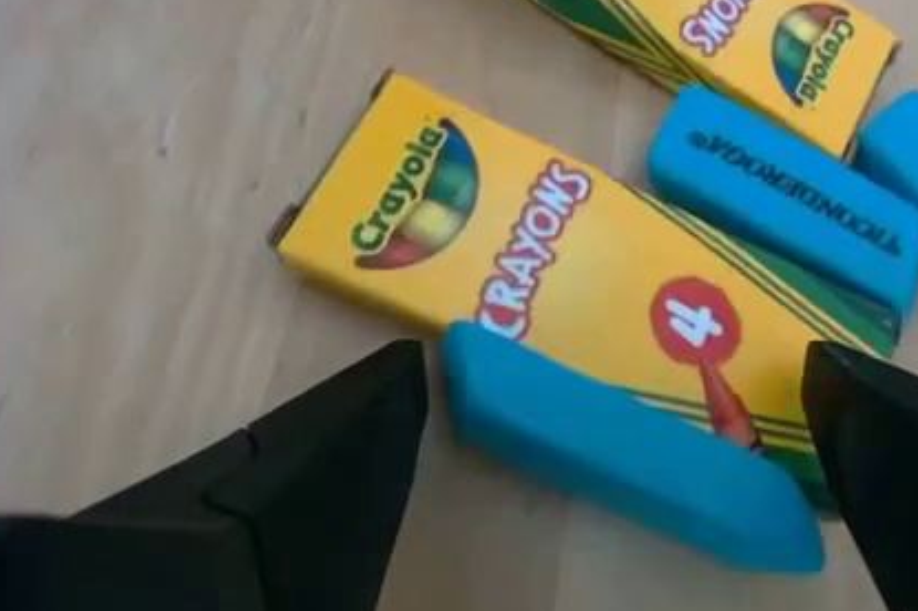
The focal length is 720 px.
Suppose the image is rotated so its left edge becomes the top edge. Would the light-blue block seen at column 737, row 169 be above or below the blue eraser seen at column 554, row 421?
Below

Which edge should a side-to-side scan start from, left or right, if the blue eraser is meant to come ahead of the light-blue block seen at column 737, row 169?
Left

